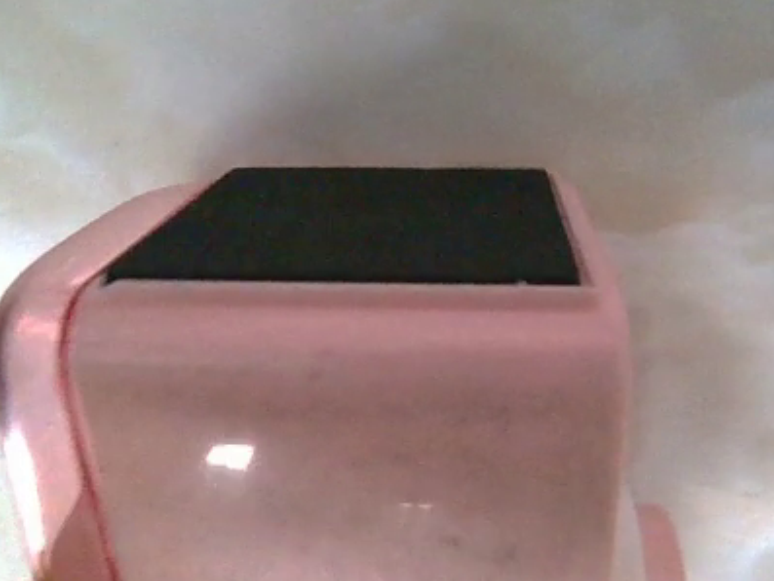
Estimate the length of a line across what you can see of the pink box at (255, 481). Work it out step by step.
True size ≈ 5.7 cm
Opposite edges: (12, 481), (622, 481)
Apparent size = 622 - 12 = 610 px
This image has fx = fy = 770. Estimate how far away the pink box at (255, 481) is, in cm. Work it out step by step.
Distance = focal length · true size / apparent size = 770 · 5.7 / 610 = 7.2 cm
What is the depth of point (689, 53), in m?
0.105
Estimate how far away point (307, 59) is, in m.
0.107
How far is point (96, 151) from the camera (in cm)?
11.4
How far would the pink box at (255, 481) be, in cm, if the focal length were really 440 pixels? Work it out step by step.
Distance = focal length · true size / apparent size = 440 · 5.7 / 610 = 4.1 cm
